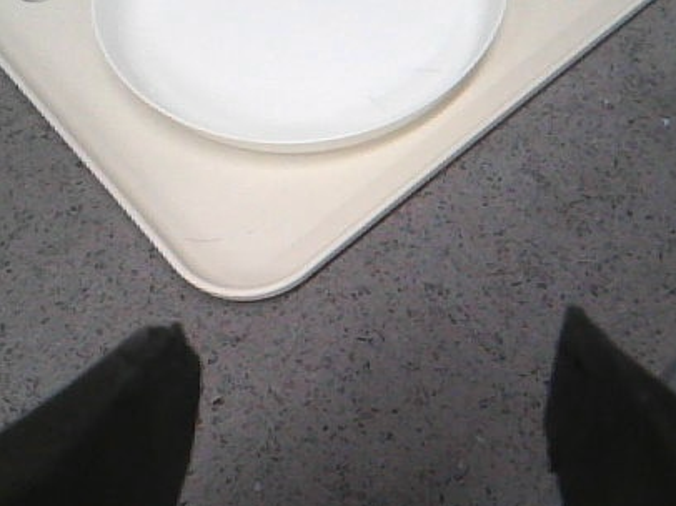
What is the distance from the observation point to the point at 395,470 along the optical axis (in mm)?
280

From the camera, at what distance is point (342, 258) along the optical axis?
1.038 feet

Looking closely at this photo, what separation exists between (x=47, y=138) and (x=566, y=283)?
0.732ft

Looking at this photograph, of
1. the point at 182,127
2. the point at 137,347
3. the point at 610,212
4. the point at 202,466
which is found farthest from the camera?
the point at 182,127

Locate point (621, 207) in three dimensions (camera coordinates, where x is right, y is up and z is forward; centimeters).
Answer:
(11.2, 1.8, 31.7)

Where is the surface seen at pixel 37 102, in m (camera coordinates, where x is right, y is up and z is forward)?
(-0.127, 0.064, 0.349)

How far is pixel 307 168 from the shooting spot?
1.095ft

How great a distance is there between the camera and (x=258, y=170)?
0.335m

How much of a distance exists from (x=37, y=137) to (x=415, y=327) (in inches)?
7.15

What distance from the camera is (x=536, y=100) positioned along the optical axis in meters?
0.343

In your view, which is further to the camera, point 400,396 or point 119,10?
point 119,10

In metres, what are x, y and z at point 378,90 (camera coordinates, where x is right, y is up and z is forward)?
(0.017, 0.069, 0.345)

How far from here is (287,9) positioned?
369 millimetres

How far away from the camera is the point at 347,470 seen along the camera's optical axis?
28.1cm

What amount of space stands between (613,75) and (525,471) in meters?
0.175

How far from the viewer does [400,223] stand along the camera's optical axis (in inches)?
12.66

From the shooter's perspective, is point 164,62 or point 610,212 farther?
point 164,62

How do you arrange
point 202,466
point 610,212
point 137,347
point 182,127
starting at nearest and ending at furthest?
point 137,347 < point 202,466 < point 610,212 < point 182,127

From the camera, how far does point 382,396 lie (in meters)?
0.291

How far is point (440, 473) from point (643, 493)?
0.194 metres

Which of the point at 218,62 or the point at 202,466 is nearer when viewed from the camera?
the point at 202,466

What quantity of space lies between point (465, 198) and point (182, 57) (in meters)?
0.142

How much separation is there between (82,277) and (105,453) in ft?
0.793
